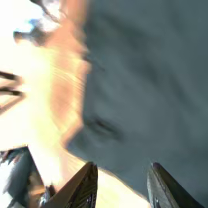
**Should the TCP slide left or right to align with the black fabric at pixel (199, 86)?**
Right

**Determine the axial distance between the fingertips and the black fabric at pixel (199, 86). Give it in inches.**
3.7 in

